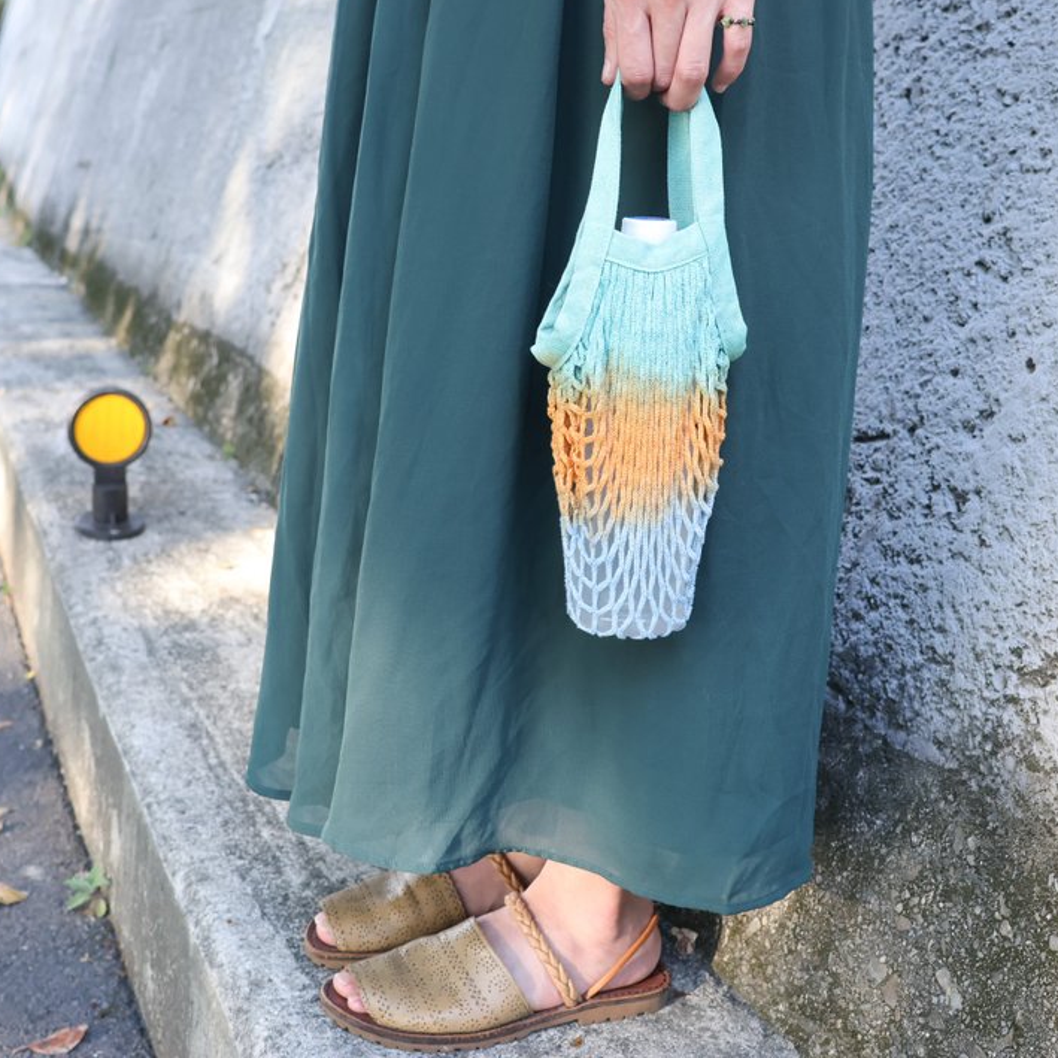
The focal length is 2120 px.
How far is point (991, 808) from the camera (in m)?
1.356
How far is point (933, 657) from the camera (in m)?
1.436
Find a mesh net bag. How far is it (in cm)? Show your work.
Position in the image: (643, 385)
Endpoints: (621, 636), (670, 112)
Size in the image = sqrt((670 - 621)^2 + (636 - 112)^2) = 526 px
Physical size ≈ 31.3 cm
Distance from the camera = focal length * physical size / size in the image = 2120 * 31.3 / 526 = 126.2 cm
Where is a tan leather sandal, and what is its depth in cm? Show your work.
Position in the image: (390, 913)
Endpoints: (303, 943), (515, 872)
Size in the image = sqrt((515 - 303)^2 + (943 - 872)^2) = 224 px
Physical size ≈ 16.0 cm
Distance from the camera = focal length * physical size / size in the image = 2120 * 16.0 / 224 = 151.4 cm
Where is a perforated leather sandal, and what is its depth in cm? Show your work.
Position in the image: (478, 991)
Endpoints: (320, 1000), (669, 979)
Size in the image = sqrt((669 - 320)^2 + (1000 - 979)^2) = 350 px
Physical size ≈ 23.7 cm
Distance from the camera = focal length * physical size / size in the image = 2120 * 23.7 / 350 = 143.6 cm
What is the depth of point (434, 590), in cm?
132.9
